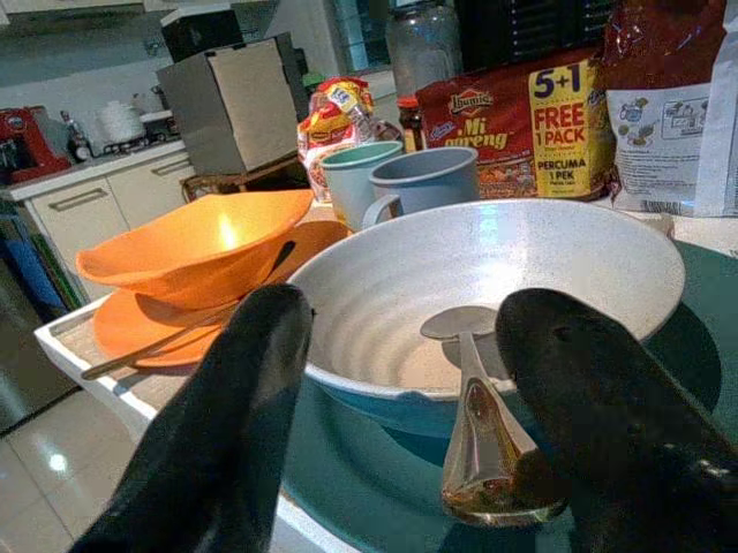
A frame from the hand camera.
* **depth at the surface at (548,415):** 80mm.
* **the surface at (679,92) distance from viewpoint:** 311mm.
* **depth to the surface at (266,358):** 73mm.
* **spatial distance the surface at (266,358) to the surface at (452,297):** 181mm.
* **depth of the surface at (579,207):** 215mm.
* **deeper of the surface at (271,310) and the surface at (452,297):** The surface at (452,297).
* **the surface at (667,226) depth estimate:** 329mm.
